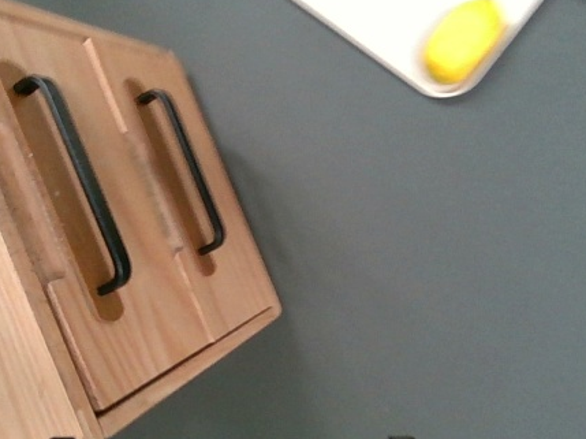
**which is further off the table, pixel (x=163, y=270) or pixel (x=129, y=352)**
pixel (x=129, y=352)

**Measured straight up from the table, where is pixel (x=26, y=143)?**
11.7 inches

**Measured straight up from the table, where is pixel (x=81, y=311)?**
12.4 inches

